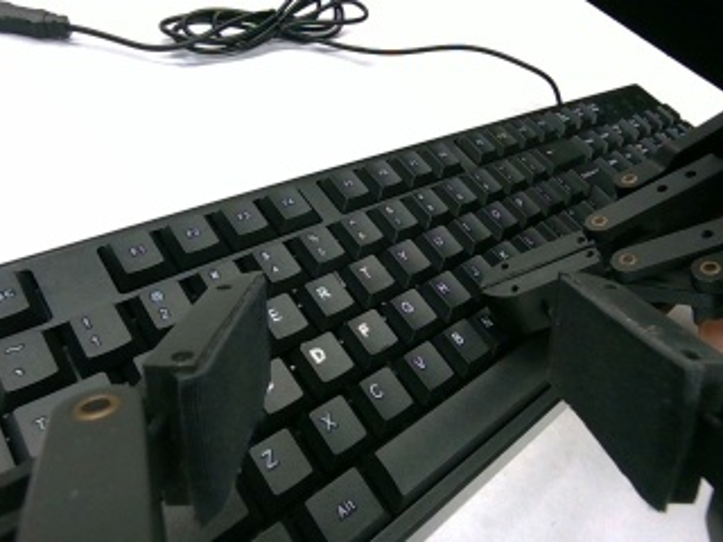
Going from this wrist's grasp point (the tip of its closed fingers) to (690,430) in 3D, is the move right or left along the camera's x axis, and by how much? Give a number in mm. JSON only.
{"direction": "right", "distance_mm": 33}

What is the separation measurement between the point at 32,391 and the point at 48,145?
120 millimetres

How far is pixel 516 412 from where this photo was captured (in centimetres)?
16.5

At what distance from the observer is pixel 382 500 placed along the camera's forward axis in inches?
5.32

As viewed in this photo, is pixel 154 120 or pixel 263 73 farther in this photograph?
pixel 263 73

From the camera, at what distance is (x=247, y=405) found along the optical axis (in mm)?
85

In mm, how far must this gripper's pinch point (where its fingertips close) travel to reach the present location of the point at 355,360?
53

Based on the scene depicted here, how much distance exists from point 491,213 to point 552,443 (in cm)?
9.8

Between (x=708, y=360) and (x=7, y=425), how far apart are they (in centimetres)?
14.8

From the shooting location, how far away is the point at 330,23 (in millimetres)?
312

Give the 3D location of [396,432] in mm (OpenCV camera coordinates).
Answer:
(11, 49, 148)

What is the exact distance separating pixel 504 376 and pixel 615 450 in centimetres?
8.7

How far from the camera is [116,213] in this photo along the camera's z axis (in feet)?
0.62

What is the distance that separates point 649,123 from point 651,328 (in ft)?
1.02

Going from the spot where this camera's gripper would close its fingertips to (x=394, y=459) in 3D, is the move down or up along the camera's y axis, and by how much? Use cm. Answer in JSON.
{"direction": "down", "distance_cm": 4.7}

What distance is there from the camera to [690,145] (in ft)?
0.57

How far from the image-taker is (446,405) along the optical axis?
0.507ft

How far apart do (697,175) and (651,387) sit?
129mm

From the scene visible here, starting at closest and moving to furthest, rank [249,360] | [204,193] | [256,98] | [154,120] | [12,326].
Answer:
[249,360] < [12,326] < [204,193] < [154,120] < [256,98]

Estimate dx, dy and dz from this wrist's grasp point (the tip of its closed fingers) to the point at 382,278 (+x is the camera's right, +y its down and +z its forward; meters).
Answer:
(-0.005, -0.004, 0.064)

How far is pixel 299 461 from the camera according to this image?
0.13m

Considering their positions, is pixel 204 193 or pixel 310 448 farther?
pixel 204 193

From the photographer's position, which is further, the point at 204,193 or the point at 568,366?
the point at 204,193

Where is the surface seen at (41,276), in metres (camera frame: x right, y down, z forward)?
(-0.095, 0.002, 0.146)

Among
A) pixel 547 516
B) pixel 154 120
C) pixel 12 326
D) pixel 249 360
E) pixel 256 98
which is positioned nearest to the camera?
pixel 249 360

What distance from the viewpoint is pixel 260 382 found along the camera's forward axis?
9.3cm

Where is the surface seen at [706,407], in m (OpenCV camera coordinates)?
(0.048, 0.019, 0.067)
